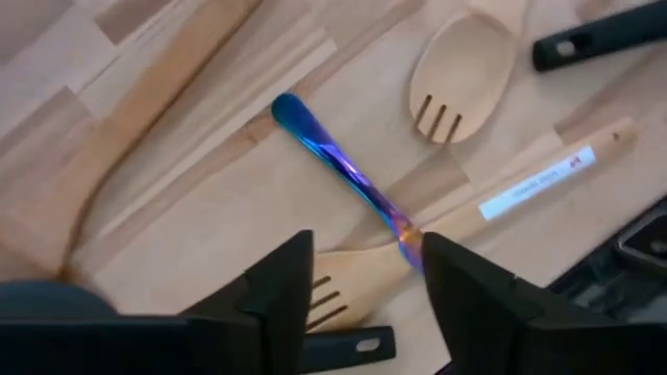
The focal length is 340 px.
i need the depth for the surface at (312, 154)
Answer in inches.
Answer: 9.3 inches
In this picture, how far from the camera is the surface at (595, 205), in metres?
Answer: 0.259 metres
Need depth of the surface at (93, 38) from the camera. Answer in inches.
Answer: 8.4 inches
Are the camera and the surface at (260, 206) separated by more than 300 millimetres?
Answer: no
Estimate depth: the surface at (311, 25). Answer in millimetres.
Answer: 226 millimetres
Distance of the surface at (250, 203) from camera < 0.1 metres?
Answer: no
